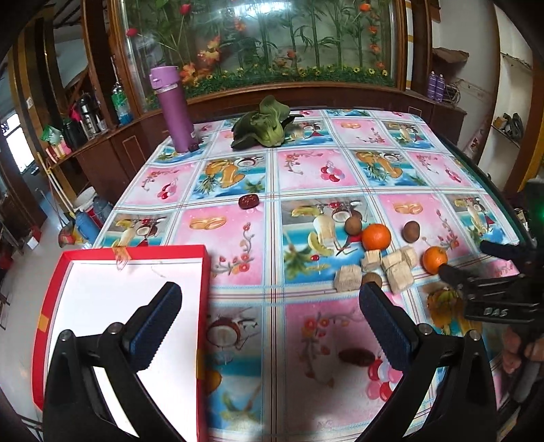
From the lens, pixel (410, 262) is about 17.8cm away.
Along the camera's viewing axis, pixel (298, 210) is 27.5cm out.
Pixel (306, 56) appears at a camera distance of 97.2cm.
